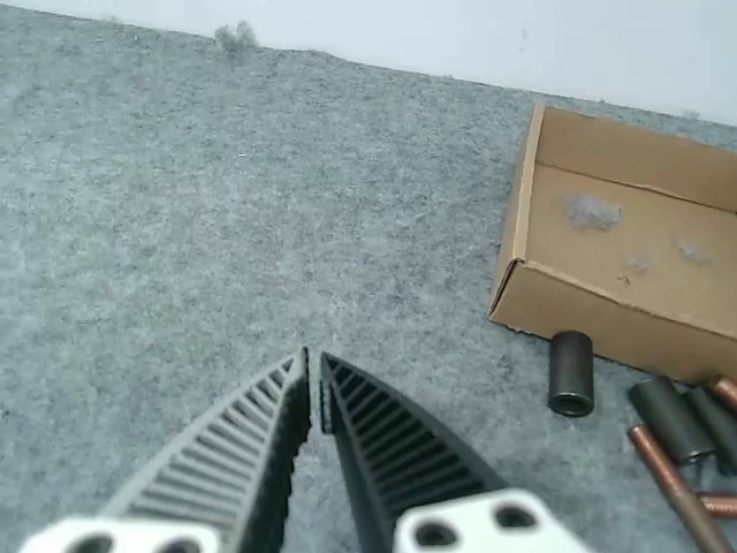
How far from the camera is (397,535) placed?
7.2cm

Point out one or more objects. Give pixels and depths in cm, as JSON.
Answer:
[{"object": "carpet", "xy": [232, 230], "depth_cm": 25.5}, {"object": "loose sleeve", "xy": [570, 371], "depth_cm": 20.9}]

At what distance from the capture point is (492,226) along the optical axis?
284 mm

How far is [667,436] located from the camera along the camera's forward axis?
20.0cm

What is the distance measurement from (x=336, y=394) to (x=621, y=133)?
0.849 feet

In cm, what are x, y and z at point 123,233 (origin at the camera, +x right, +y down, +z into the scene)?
(-11.0, -1.9, 24.6)

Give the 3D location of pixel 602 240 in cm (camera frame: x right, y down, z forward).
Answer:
(13.2, -1.9, 28.4)

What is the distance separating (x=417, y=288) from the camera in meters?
0.246

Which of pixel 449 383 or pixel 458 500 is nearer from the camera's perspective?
pixel 458 500

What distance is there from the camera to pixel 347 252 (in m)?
0.255

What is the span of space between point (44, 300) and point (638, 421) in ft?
0.819

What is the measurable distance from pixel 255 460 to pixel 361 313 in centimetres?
14.3

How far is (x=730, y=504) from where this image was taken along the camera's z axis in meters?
0.189

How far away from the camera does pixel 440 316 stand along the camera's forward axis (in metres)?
0.238

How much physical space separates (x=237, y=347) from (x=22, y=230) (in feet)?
0.395

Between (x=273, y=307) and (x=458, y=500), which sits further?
(x=273, y=307)

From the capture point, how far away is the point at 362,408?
4.18 inches
